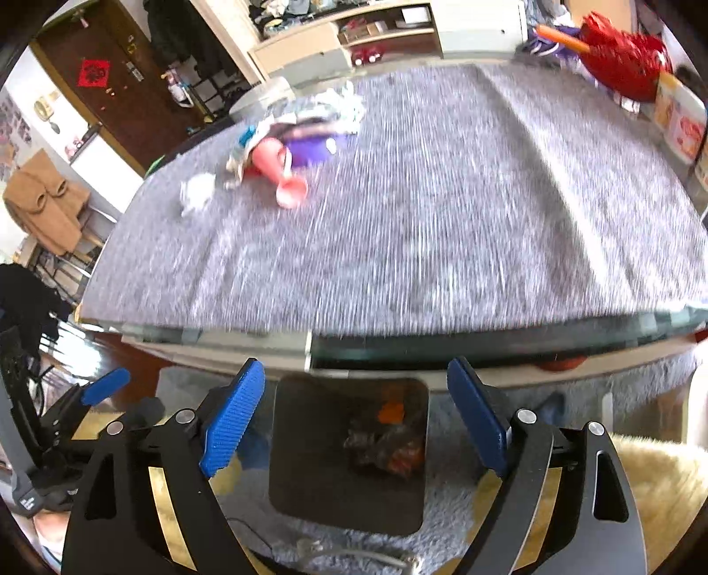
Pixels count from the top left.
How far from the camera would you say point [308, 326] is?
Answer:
Maybe 17.0 cm.
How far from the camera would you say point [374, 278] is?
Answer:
Maybe 17.0 cm.
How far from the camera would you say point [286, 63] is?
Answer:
Maybe 107.7 cm.
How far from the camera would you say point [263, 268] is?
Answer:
Maybe 20.7 cm.
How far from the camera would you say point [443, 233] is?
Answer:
Maybe 16.9 cm.
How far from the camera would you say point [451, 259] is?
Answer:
Maybe 15.9 cm.
